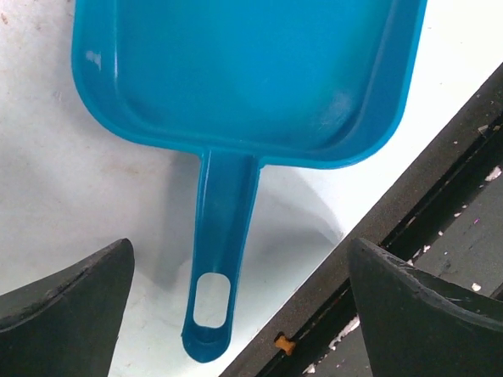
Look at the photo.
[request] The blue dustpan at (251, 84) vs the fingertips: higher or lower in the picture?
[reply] higher
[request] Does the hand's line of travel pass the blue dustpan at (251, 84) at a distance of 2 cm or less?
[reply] nope
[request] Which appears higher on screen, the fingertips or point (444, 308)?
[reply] the fingertips
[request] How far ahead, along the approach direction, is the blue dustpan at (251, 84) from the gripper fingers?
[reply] 49 mm
